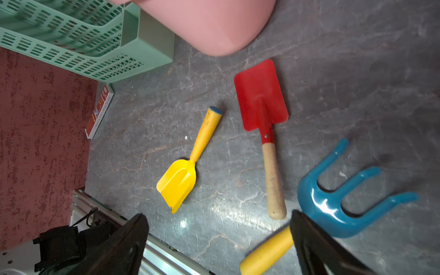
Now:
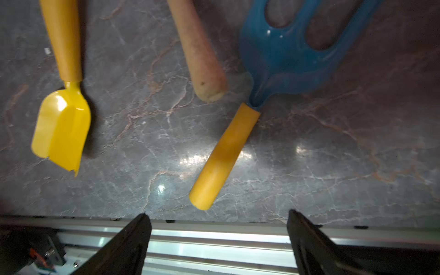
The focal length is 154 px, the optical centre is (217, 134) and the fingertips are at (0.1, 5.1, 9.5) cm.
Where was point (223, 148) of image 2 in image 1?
[273, 246]
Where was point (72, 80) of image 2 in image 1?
[195, 160]
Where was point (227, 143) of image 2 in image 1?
[276, 244]
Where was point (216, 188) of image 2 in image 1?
[260, 271]
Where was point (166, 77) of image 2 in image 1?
[247, 182]
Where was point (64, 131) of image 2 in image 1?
[176, 181]
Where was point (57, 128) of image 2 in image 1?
[173, 178]
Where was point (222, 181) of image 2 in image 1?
[266, 268]
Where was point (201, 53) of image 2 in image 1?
[276, 195]
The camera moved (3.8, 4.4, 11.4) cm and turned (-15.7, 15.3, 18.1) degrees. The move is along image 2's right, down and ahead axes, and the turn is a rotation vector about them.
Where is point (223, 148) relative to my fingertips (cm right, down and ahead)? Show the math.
Same point in image 1: (273, 246)
Lens distortion: small, but non-square pixels can throw off triangulation
Estimated depth ≈ 12.9 cm
Right of the camera = (x - centre x) * depth / focal length = (223 - 217) * 12.9 / 154 = 0.5 cm
Down from the camera = (y - centre y) * depth / focal length = (148 - 134) * 12.9 / 154 = 1.2 cm
Offset = (right, down, depth) - fingertips = (0.5, 1.2, 12.9) - (0.1, 5.1, 9.5) = (0.4, -3.9, 3.4) cm
If I closed now, would that point be between the fingertips? no
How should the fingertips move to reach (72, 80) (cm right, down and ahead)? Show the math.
Same point in image 1: (195, 160)
Lens distortion: small
Without the rotation = (195, 160) rotated by (15.7, -15.3, -18.1) degrees = (155, 131)
Shift in x = 155 - 72 = 83 px
Pixels from centre = 155 - 217 = -62 px
Depth = (focal length * move right - pixels from centre * move ahead) / shift = (154 * 3.8 - (-62) * 11.4) / 83 = (585.2 - (-706.8)) / 83 = 1292 / 83 = 15.6 cm
Right of the camera ≈ -14.6 cm
Down from the camera ≈ -5.1 cm
Offset = (right, down, depth) - fingertips = (-14.6, -5.1, 15.6) - (0.1, 5.1, 9.5) = (-14.7, -10.2, 6.1) cm
If I closed now, would that point be between the fingertips? no
